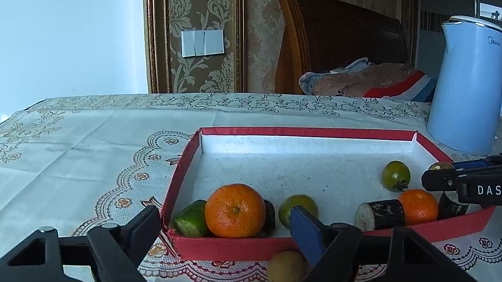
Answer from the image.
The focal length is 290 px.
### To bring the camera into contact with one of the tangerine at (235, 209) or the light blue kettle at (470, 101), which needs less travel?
The tangerine

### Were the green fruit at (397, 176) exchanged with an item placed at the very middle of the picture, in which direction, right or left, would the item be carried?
Right

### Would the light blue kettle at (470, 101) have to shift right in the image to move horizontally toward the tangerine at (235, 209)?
No

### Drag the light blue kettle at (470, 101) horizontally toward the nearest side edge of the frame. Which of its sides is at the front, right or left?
Right

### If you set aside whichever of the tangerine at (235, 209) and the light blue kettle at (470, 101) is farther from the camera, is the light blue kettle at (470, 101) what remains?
No

